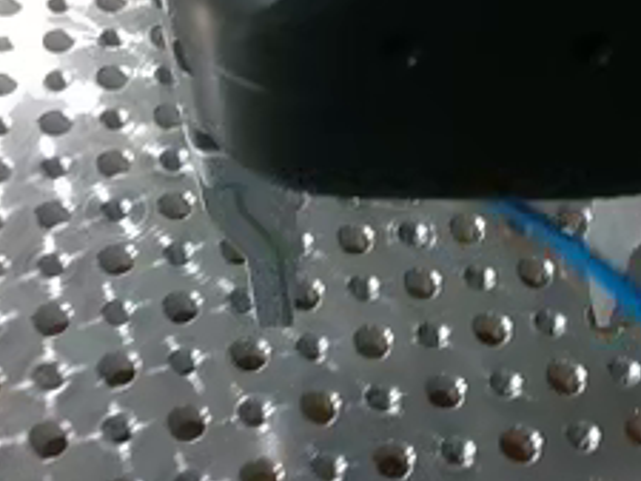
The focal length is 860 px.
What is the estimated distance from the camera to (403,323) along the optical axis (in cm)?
20.2

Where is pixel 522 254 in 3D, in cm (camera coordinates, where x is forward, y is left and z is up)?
(21.1, -5.0, -0.3)

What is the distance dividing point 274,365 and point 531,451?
60 mm

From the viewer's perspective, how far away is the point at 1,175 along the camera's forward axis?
22.2 cm

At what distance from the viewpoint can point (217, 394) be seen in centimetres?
19.3

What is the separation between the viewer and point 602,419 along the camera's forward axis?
0.190m

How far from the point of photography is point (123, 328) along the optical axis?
20.0 cm

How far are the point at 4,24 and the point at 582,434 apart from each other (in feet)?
0.613

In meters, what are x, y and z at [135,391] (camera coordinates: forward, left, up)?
(0.193, 0.041, -0.033)

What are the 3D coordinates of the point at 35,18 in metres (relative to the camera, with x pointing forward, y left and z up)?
(0.248, 0.078, 0.061)

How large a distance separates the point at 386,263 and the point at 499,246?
29 millimetres

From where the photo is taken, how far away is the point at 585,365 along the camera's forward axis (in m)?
0.196

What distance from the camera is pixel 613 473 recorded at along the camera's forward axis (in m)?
0.184

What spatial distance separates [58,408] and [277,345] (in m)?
0.049

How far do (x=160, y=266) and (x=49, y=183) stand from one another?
0.122ft

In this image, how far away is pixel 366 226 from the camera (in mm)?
215

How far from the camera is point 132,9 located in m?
0.251

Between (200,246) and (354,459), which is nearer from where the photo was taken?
(354,459)

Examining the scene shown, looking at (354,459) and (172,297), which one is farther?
(172,297)

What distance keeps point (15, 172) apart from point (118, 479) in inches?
3.32

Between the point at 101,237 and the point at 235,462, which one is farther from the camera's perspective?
the point at 101,237
